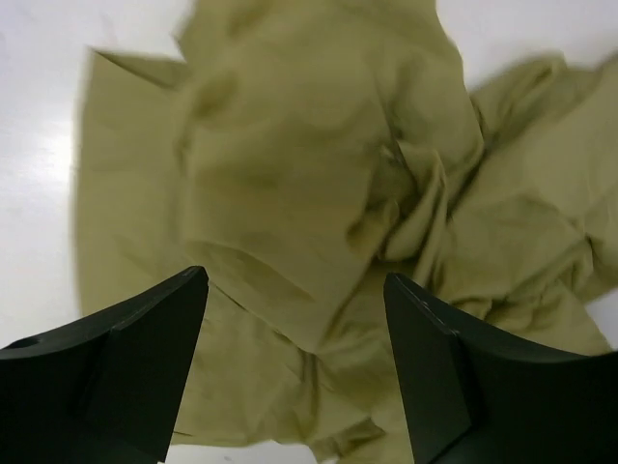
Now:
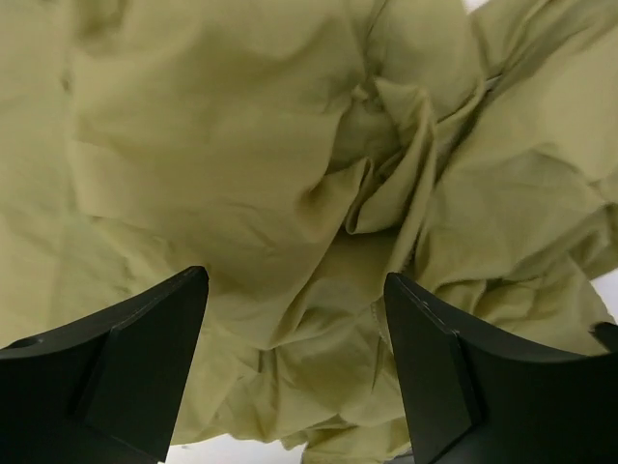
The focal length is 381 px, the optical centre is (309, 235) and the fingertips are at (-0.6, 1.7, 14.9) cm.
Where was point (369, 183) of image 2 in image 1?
[396, 221]
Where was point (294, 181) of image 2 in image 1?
[341, 217]
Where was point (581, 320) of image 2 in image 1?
[573, 333]
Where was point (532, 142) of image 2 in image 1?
[520, 189]
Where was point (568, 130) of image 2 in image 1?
[547, 181]
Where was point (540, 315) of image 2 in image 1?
[538, 327]
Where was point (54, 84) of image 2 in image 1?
[169, 148]
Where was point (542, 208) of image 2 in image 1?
[532, 241]
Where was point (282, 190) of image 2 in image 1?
[331, 224]
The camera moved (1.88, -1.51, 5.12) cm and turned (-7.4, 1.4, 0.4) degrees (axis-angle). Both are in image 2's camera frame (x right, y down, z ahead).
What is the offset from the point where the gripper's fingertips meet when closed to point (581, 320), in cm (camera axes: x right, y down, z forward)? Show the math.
Same point in image 1: (573, 333)
Lens distortion: small
With the camera's turn undone = (573, 333) rotated by (7.4, -1.4, -0.4) degrees = (554, 279)
Shift in y = 279 - 320 = -41 px
Pixels from centre = 279 - 235 = 44 px
Depth = (focal length * move down - pixels from centre * move ahead) / shift = (381 * (-1.51) - 44 * 5.12) / (-41) = (-575.31 - 225.28) / (-41) = -800.59 / (-41) = 19.5 cm
Right of the camera ~ 14.2 cm
Down from the camera ~ 4.4 cm
Offset = (right, down, depth) - fingertips = (14.2, 4.4, 19.5) - (-0.6, 1.7, 14.9) = (14.8, 2.7, 4.6) cm
Would closing now pinch that exact spot? no
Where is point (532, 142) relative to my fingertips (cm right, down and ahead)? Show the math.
Same point in image 1: (520, 189)
Lens distortion: small
With the camera's turn undone = (520, 189) rotated by (7.4, -1.4, -0.4) degrees = (512, 137)
Shift in x = 512 - 532 = -20 px
Pixels from centre = 512 - 309 = 203 px
Depth = (focal length * move right - pixels from centre * move ahead) / shift = (381 * 1.88 - 203 * 5.12) / (-20) = (716.28 - 1039.36) / (-20) = -323.08 / (-20) = 16.2 cm
Right of the camera = (x - centre x) * depth / focal length = (532 - 309) * 16.2 / 381 = 9.5 cm
Down from the camera = (y - centre y) * depth / focal length = (142 - 235) * 16.2 / 381 = -4.0 cm
Offset = (right, down, depth) - fingertips = (9.5, -4.0, 16.2) - (-0.6, 1.7, 14.9) = (10.1, -5.7, 1.3) cm
Would closing now pinch that exact spot? no
